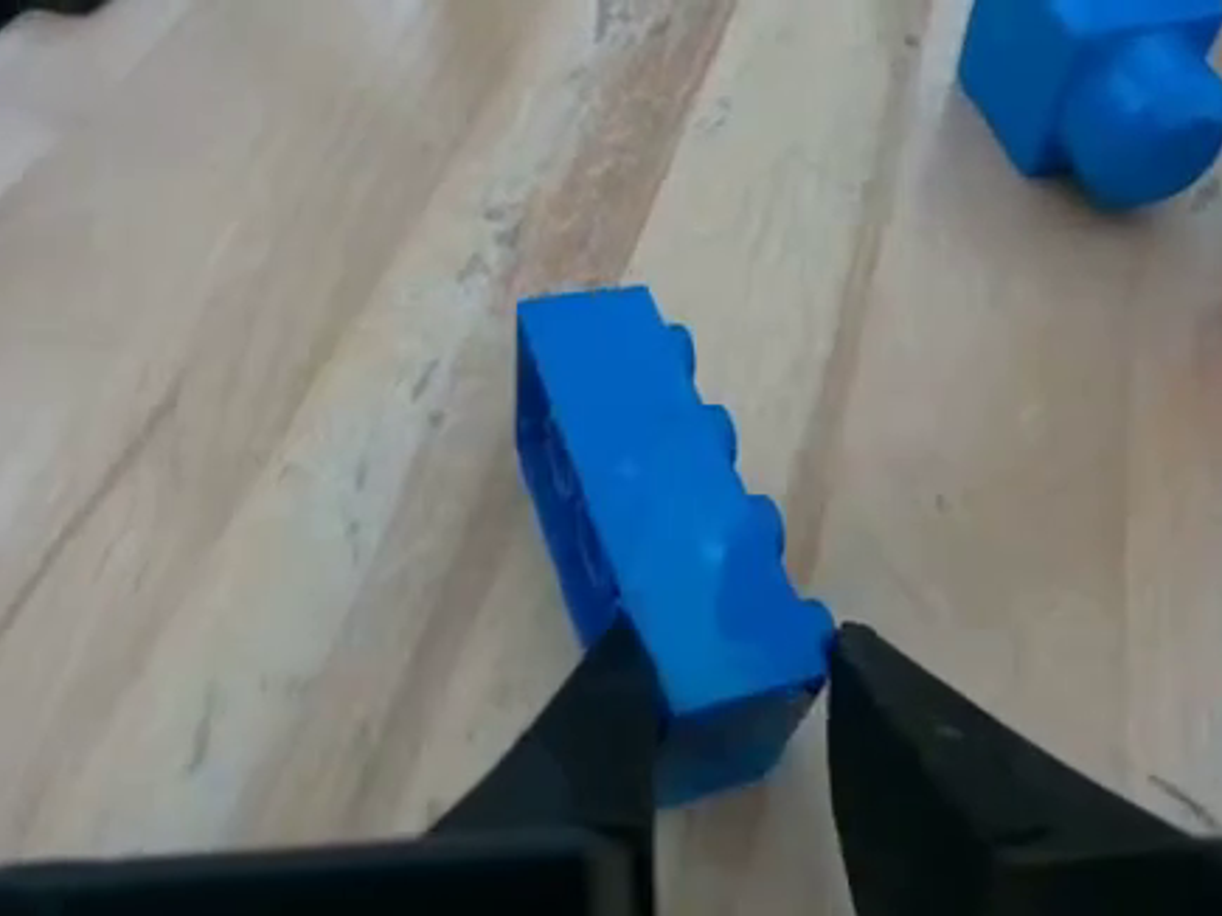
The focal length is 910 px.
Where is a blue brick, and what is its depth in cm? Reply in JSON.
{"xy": [661, 535], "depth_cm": 10.6}
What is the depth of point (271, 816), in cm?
11.9
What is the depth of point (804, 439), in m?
0.149
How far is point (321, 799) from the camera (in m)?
0.120
